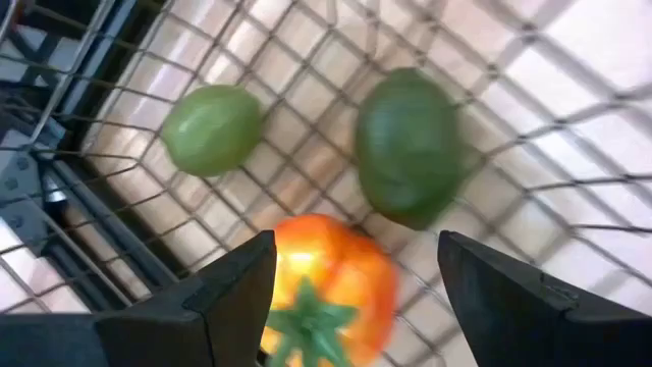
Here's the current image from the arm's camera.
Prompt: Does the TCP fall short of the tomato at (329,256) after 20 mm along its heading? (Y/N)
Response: Y

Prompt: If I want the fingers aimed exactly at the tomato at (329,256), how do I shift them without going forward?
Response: 10 mm left, then 24 mm down

